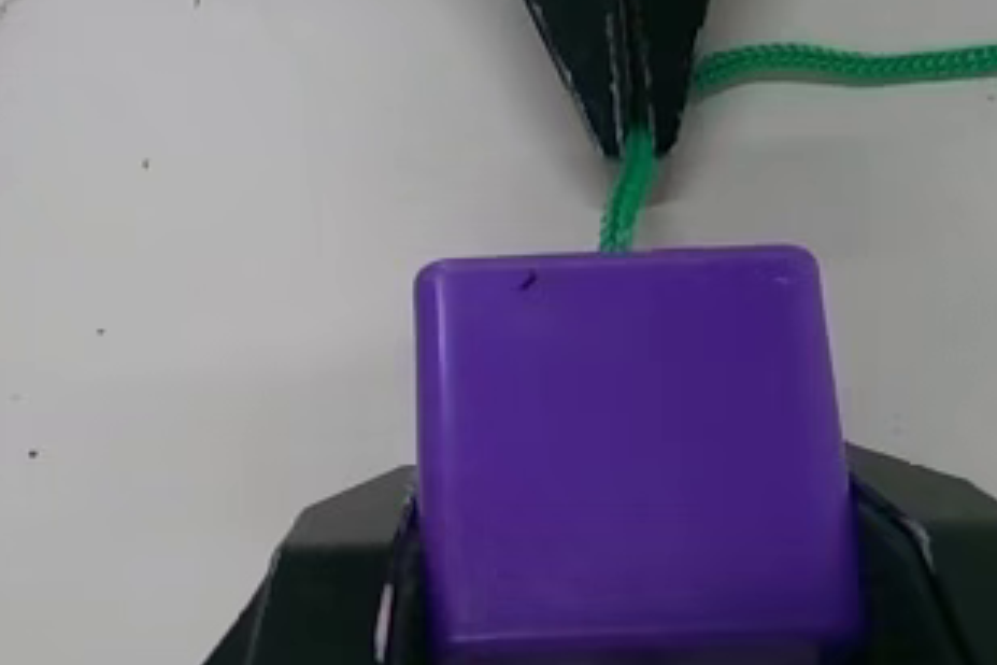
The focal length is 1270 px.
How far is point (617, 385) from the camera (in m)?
0.083
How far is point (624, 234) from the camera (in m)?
0.116
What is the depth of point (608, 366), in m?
0.084
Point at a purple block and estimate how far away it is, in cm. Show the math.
Pixel: (630, 421)
Endpoints: (420, 505), (845, 486)
Apparent span = sqrt((845 - 420)^2 + (505 - 486)^2) = 425 px
True span ≈ 2.7 cm
Distance = focal length * true span / apparent span = 1270 * 2.7 / 425 = 8.1 cm
